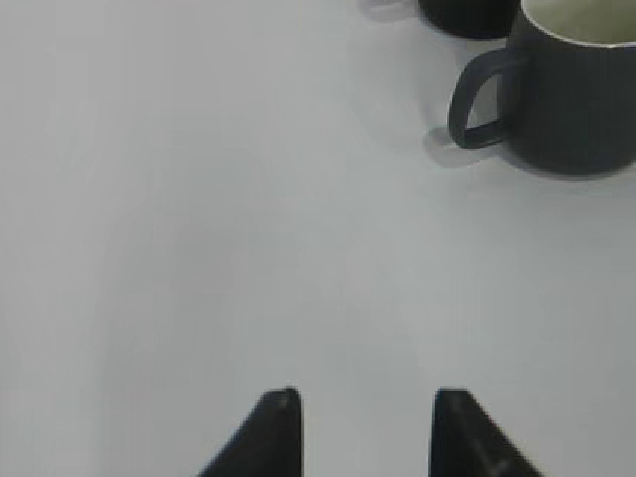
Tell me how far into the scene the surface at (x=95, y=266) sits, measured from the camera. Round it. 39 centimeters
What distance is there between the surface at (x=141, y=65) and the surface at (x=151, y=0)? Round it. 8 centimeters
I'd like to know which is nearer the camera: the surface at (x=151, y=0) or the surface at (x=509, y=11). the surface at (x=509, y=11)
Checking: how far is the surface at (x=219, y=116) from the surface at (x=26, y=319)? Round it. 17 centimeters
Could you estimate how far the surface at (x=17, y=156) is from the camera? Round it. 46 centimeters
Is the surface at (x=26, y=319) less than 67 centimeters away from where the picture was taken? yes
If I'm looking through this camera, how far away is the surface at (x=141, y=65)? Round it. 51 centimeters
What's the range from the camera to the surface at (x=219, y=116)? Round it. 46 centimeters
